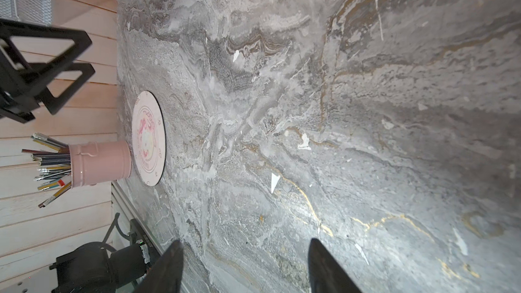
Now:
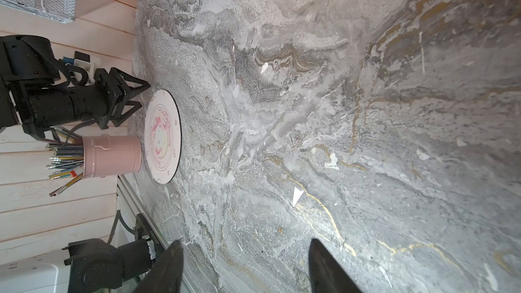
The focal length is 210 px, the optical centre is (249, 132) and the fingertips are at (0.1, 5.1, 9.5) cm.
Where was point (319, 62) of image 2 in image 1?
[285, 42]
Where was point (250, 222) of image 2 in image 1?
[234, 214]
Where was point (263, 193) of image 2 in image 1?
[243, 183]
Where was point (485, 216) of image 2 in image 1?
[450, 179]
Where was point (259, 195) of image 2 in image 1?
[239, 186]
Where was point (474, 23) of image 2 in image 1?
out of view
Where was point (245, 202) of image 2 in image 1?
[228, 195]
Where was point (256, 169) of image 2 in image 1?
[236, 159]
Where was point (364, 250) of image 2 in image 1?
[340, 229]
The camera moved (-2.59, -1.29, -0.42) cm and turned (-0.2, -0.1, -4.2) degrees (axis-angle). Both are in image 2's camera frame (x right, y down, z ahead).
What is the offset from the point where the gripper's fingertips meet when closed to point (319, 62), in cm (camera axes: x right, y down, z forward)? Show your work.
Match in image 1: (285, 42)
Lens distortion: small
With the camera's turn undone = (285, 42) rotated by (0.2, 0.1, 4.2) degrees = (292, 44)
Shift in x = 292 - 319 = -27 px
Pixels from centre = 292 - 249 = 43 px
Depth = (focal length × move right - pixels from centre × move ahead) / shift = (210 × (-2.59) - 43 × (-0.42)) / (-27) = (-543.9 - (-18.06)) / (-27) = -525.84 / (-27) = 19.5 cm
Right of the camera ≈ 6.5 cm
Down from the camera ≈ -6.1 cm
From the fingertips = (right, down, depth) - fingertips = (6.5, -6.1, 19.5) - (0.1, 5.1, 9.5) = (6.4, -11.2, 10.0) cm
Would closing now pinch that exact spot? no
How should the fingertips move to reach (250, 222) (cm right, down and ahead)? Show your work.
Match in image 1: (234, 214)
Lens distortion: small
With the camera's turn undone = (234, 214) rotated by (0.2, 0.1, 4.2) degrees = (228, 212)
Shift in x = 228 - 250 = -22 px
Pixels from centre = 228 - 249 = -21 px
Depth = (focal length × move right - pixels from centre × move ahead) / shift = (210 × (-2.59) - (-21) × (-0.42)) / (-22) = (-543.9 - 8.82) / (-22) = -552.72 / (-22) = 25.1 cm
Right of the camera ≈ 0.2 cm
Down from the camera ≈ 10.0 cm
From the fingertips = (right, down, depth) - fingertips = (0.2, 10.0, 25.1) - (0.1, 5.1, 9.5) = (0.1, 4.9, 15.6) cm
Would closing now pinch that exact spot? no
